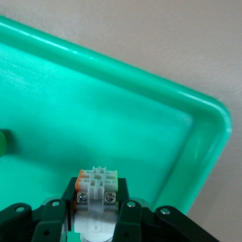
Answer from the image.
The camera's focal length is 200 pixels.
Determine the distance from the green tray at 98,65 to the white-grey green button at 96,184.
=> roughly 92 millimeters
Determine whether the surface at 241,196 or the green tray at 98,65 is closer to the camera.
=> the green tray at 98,65
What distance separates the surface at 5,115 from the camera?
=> roughly 183 millimeters
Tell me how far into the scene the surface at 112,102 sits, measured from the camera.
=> roughly 185 millimeters
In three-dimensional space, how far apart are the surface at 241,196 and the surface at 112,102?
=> roughly 180 millimeters
